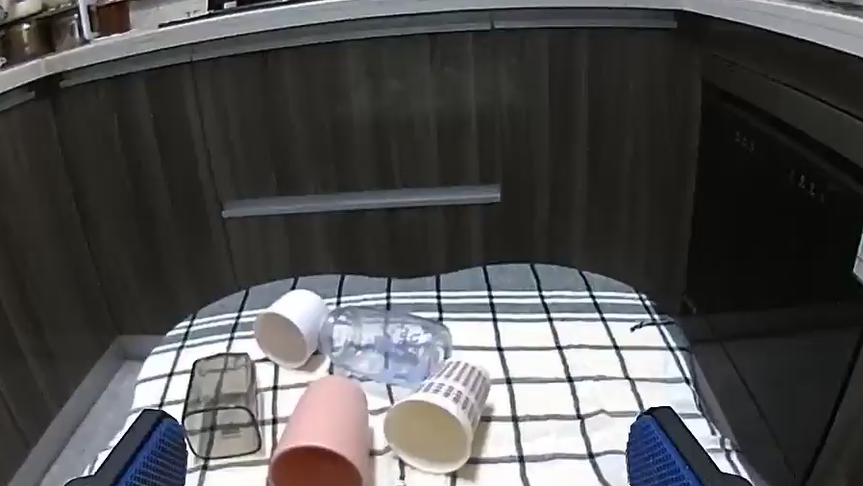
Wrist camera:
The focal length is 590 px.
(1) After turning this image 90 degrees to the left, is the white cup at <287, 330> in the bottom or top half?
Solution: bottom
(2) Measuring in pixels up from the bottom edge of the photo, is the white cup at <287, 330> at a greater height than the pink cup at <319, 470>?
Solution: yes
